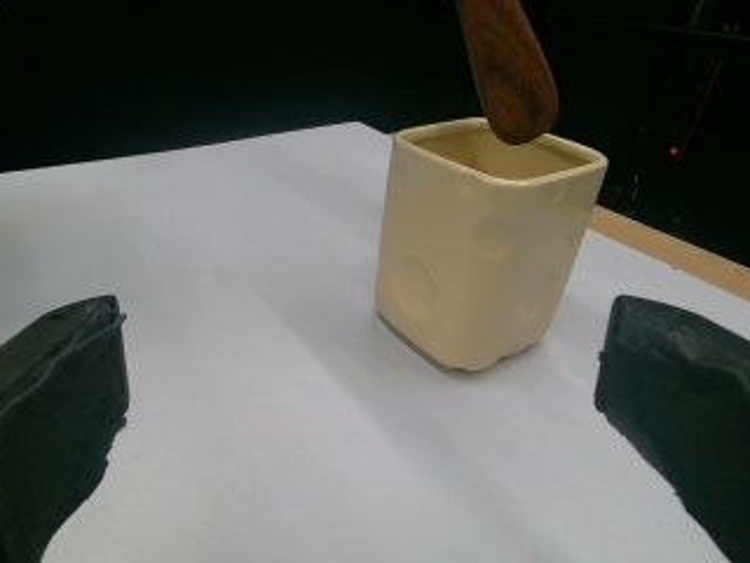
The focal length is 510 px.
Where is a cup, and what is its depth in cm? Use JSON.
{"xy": [488, 200], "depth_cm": 21.0}
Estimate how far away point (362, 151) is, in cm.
55.3
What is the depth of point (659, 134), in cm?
163.9
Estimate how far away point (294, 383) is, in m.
0.261
